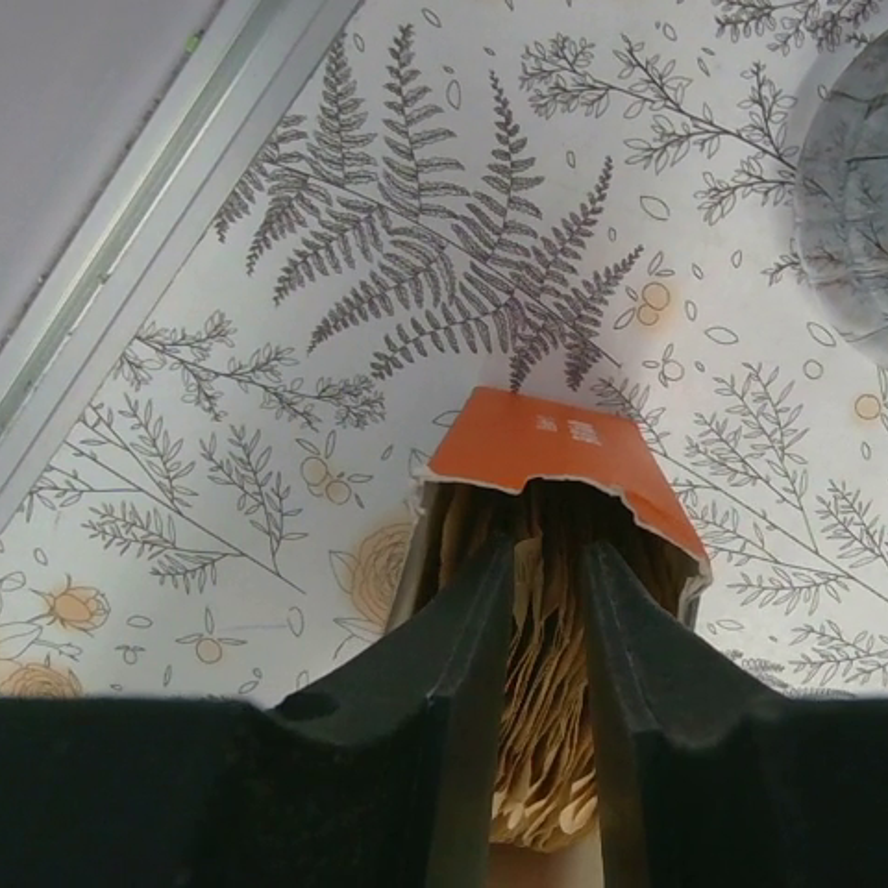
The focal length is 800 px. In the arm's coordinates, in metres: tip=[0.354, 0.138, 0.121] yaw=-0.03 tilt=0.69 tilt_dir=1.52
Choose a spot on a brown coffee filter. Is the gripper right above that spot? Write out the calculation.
Brown coffee filter: at (554, 729)
Where the gripper would land: (547, 445)
Gap right in the picture ≈ 0.001 m
Gap up in the picture ≈ -0.034 m
Picture right, in the arm's axes = (cos(yaw), sin(yaw)) = (cos(-0.03), sin(-0.03)) = (1.000, -0.030)
Picture up, in the arm's axes = (-sin(yaw), cos(yaw)) = (0.030, 1.000)
Move = gap right × picture right + gap up × picture up = 0.001 × (1.000, -0.030) + (-0.034) × (0.030, 1.000) = (0.000, -0.034) m
Target = tip + move = (0.354, 0.138) + (0.000, -0.034) = (0.354, 0.104) m
Distance to move = √(0.000² + (-0.034)²) = 0.034 m
Lined up (within 0.02 m)? 0.034 ≥ 0.02, so no
